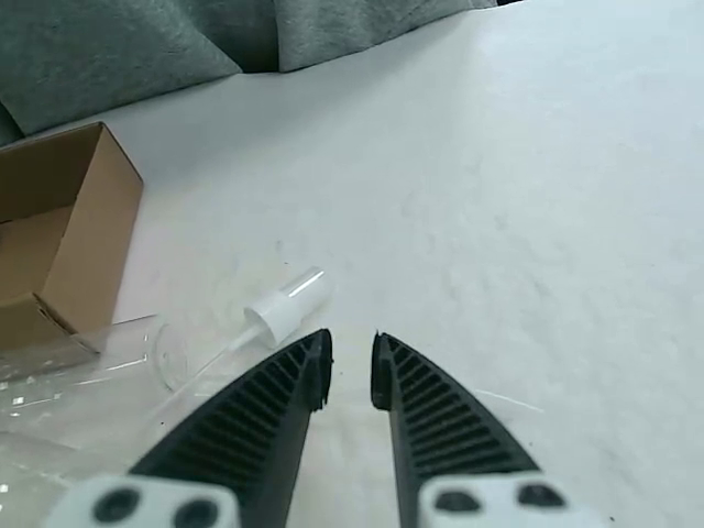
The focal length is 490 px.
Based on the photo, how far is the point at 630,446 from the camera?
0.591 feet

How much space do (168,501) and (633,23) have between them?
43.9cm

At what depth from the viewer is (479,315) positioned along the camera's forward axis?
231mm

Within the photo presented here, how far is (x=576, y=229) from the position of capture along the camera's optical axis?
254mm

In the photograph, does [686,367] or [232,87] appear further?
[232,87]

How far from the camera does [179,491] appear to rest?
0.248 feet

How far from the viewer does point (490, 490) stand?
7.5cm

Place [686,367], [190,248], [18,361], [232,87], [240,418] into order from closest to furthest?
[240,418]
[686,367]
[18,361]
[190,248]
[232,87]

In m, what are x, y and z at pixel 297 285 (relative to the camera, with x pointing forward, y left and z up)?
(0.246, 0.033, -0.010)

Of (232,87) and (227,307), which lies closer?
(227,307)

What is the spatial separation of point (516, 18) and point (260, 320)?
0.347 meters

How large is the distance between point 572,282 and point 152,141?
0.336 metres

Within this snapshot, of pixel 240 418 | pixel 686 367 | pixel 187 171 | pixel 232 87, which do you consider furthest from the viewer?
pixel 232 87

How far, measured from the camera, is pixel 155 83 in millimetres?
417

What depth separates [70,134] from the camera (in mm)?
321

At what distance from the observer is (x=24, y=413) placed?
242 mm

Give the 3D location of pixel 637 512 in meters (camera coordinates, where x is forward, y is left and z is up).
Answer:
(0.166, -0.092, -0.083)

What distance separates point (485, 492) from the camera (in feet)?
0.244

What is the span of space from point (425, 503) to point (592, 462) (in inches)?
5.31

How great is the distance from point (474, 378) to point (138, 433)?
0.152 m

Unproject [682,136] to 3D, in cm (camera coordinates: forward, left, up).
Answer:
(28.3, -18.2, 7.3)

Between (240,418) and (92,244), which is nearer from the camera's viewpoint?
(240,418)

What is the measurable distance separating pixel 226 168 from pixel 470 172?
173 mm
